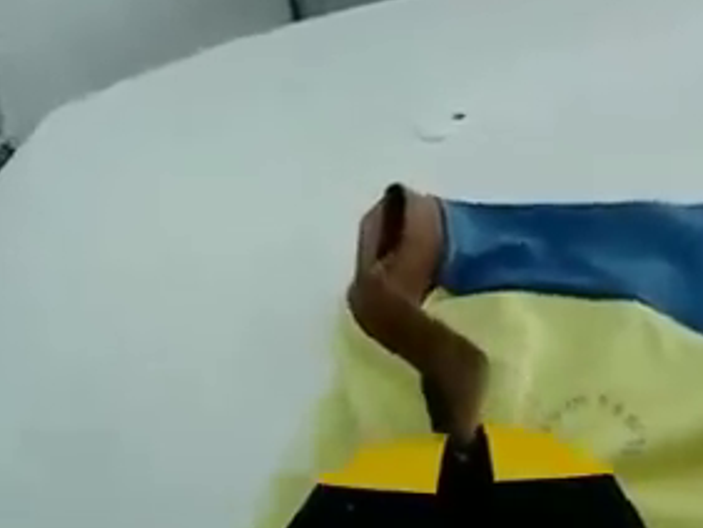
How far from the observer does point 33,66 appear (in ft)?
6.563

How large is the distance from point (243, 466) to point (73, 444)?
0.272 feet

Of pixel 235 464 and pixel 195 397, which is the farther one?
pixel 195 397

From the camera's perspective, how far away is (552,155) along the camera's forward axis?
0.277 meters

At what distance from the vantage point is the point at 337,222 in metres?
0.275

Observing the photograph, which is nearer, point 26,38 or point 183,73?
point 183,73

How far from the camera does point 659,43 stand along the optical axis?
39.8 centimetres

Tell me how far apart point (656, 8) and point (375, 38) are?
35.2cm

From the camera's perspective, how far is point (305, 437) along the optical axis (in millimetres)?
173

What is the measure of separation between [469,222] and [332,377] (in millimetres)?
85

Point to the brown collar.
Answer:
(400, 297)

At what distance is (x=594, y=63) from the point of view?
0.384m

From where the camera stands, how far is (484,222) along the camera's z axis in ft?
0.711

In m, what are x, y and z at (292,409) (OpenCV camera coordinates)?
(-0.022, 0.052, 0.184)

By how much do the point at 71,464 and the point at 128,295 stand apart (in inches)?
4.26

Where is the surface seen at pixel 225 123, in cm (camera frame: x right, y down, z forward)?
(-11.7, -12.3, 45.8)

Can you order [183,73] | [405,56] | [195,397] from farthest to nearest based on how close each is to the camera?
[183,73] > [405,56] > [195,397]

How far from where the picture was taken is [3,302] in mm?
296
